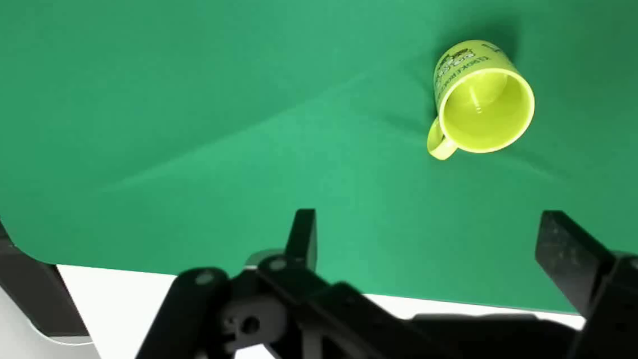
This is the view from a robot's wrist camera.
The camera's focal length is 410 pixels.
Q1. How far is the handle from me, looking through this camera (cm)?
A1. I'd say 43.1 centimetres.

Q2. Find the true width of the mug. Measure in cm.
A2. 9.0 centimetres wide.

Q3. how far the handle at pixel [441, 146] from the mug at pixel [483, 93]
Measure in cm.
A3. My estimate is 9.0 centimetres.

